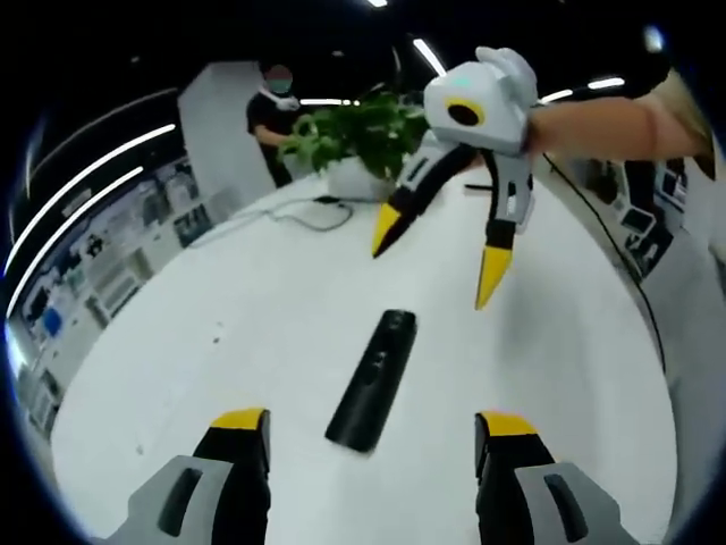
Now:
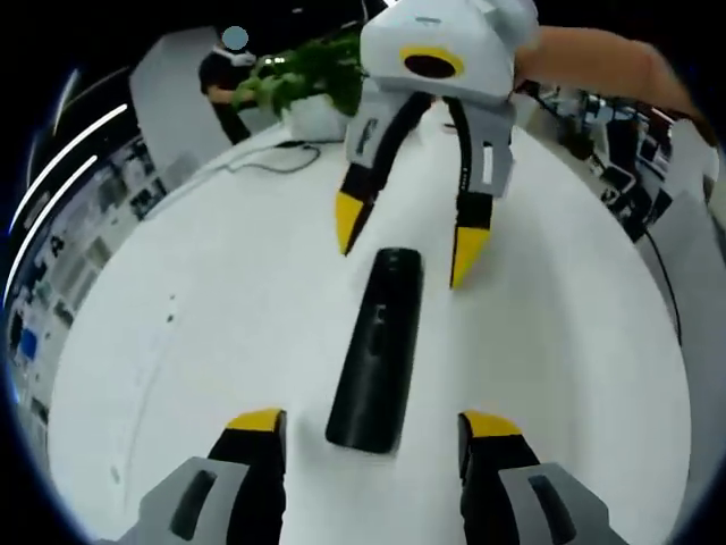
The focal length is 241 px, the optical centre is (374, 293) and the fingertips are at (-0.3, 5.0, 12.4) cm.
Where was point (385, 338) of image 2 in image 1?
[380, 372]
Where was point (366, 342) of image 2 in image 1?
[364, 376]
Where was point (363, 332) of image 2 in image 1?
[365, 364]
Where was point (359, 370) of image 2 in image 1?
[355, 393]
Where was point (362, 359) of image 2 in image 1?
[359, 386]
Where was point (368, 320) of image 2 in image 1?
[367, 362]
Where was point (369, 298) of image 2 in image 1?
[372, 344]
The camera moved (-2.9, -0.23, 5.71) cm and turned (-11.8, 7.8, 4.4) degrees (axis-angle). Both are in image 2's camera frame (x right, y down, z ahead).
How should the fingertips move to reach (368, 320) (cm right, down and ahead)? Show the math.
In image 1: (367, 362)
Lens distortion: small
Corrected for the turn = (367, 362) rotated by (11.8, -7.8, -4.4) degrees = (338, 313)
Disparity in x = 338 - 368 = -30 px
Pixels from centre = 338 - 374 = -36 px
Depth = (focal length * move right - pixels from centre * move ahead) / disparity = (241 * (-2.9) - (-36) * 5.71) / (-30) = (-698.9 - (-205.56)) / (-30) = -493.34 / (-30) = 16.4 cm
Right of the camera = (x - centre x) * depth / focal length = (368 - 374) * 16.4 / 241 = -0.4 cm
Down from the camera = (y - centre y) * depth / focal length = (320 - 293) * 16.4 / 241 = 1.8 cm
Offset = (right, down, depth) - fingertips = (-0.4, 1.8, 16.4) - (-0.3, 5.0, 12.4) = (-0.1, -3.2, 4.0) cm
Between the fingers? no
